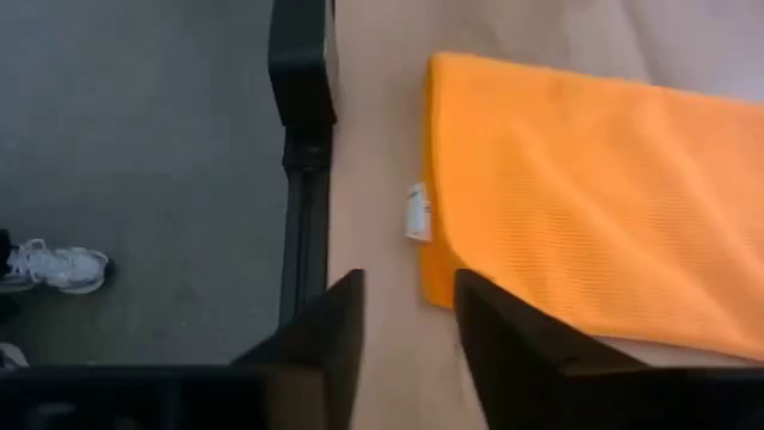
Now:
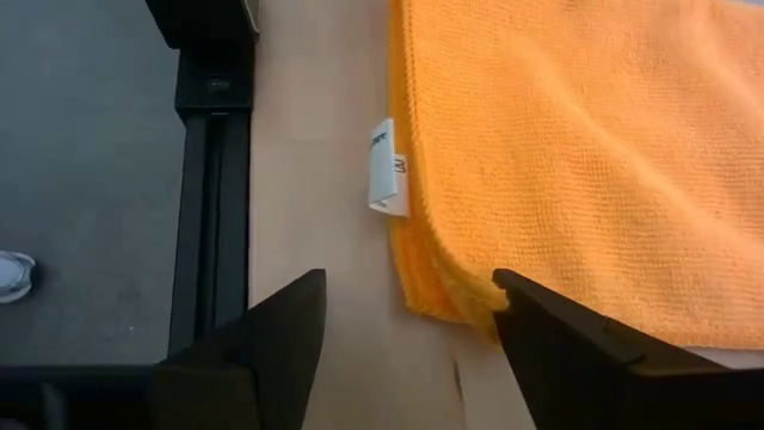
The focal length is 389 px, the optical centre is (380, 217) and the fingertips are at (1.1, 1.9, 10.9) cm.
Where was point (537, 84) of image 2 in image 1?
[526, 153]
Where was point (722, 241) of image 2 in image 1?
[648, 267]
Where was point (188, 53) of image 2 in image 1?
[292, 129]
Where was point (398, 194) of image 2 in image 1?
[424, 228]
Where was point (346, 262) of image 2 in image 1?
[387, 270]
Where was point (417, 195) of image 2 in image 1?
[439, 226]
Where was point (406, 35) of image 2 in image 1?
[434, 117]
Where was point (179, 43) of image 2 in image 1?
[287, 122]
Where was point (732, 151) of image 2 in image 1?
[667, 205]
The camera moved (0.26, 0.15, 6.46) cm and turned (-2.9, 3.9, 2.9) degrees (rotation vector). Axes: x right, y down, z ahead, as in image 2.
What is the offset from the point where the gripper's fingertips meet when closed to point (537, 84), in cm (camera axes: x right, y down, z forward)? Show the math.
Match in image 1: (526, 153)
Lens distortion: small
Corrected for the turn = (526, 153) rotated by (2.9, -3.9, -2.9) degrees = (494, 128)
Shift in y = 128 - 84 = 44 px
Pixels from centre = 128 - 217 = -89 px
Depth = (focal length * move down - pixels from centre * move ahead) / shift = (389 * 0.15 - (-89) * 6.46) / 44 = (58.35 - (-574.94)) / 44 = 633.29 / 44 = 14.4 cm
Right of the camera = (x - centre x) * depth / focal length = (537 - 380) * 14.4 / 389 = 5.8 cm
Down from the camera = (y - centre y) * depth / focal length = (84 - 217) * 14.4 / 389 = -4.9 cm
Offset = (right, down, depth) - fingertips = (5.8, -4.9, 14.4) - (1.1, 1.9, 10.9) = (4.7, -6.8, 3.5) cm
Between the fingers? no
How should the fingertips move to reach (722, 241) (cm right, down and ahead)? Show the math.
Match in image 1: (648, 267)
Lens distortion: small
Corrected for the turn = (648, 267) rotated by (2.9, -3.9, -2.9) degrees = (611, 233)
Shift in x = 611 - 722 = -111 px
Pixels from centre = 611 - 380 = 231 px
Depth = (focal length * move right - pixels from centre * move ahead) / shift = (389 * 0.26 - 231 * 6.46) / (-111) = (101.14 - 1492.26) / (-111) = -1391.12 / (-111) = 12.5 cm
Right of the camera ~ 11.2 cm
Down from the camera ~ 0.8 cm
Offset = (right, down, depth) - fingertips = (11.2, 0.8, 12.5) - (1.1, 1.9, 10.9) = (10.1, -1.1, 1.6) cm
Between the fingers? no
